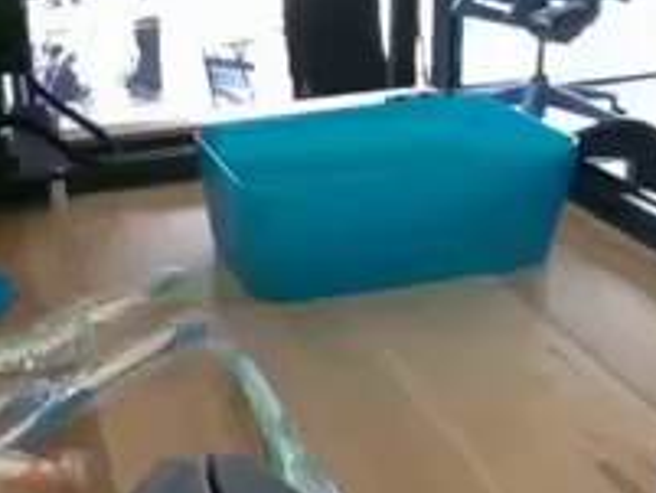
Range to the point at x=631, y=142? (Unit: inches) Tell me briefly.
The z-distance from the camera to the point at x=631, y=142 is 28.3 in.
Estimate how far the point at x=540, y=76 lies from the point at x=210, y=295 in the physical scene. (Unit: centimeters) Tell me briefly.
Taking depth into account, the point at x=210, y=295 and the point at x=540, y=76 are 351.0 cm apart.
